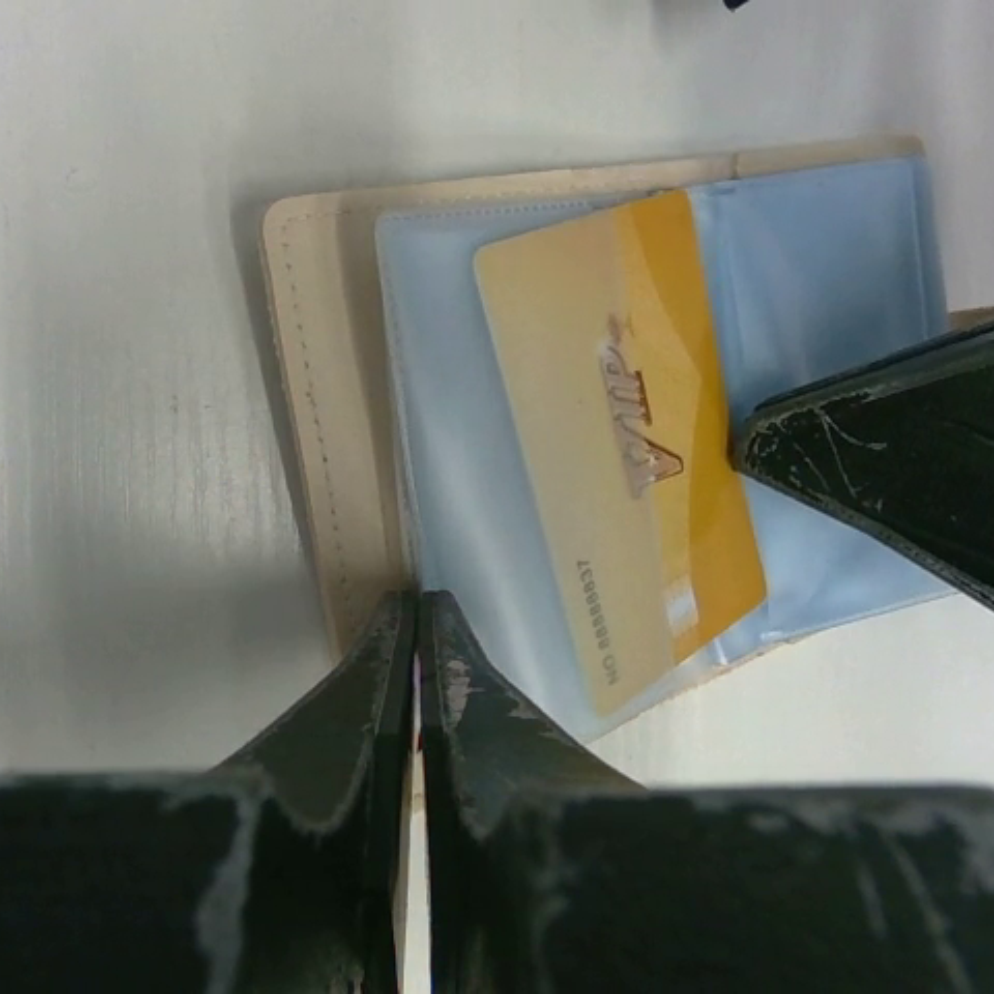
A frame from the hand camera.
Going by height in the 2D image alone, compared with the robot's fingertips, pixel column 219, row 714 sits lower.
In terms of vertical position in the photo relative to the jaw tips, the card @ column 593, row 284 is further up.
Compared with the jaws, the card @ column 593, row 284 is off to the right.
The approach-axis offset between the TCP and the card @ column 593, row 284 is 4.7 cm.
